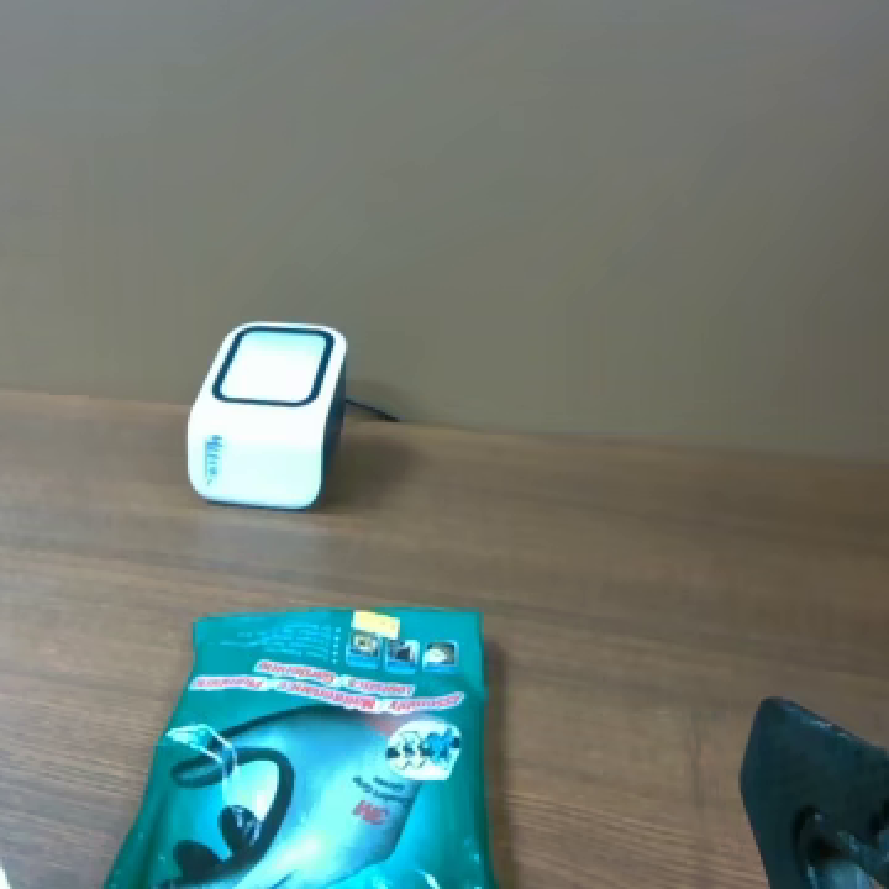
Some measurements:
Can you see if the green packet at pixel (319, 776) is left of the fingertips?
Yep

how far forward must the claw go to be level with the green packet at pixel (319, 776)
That'd be 6 in.

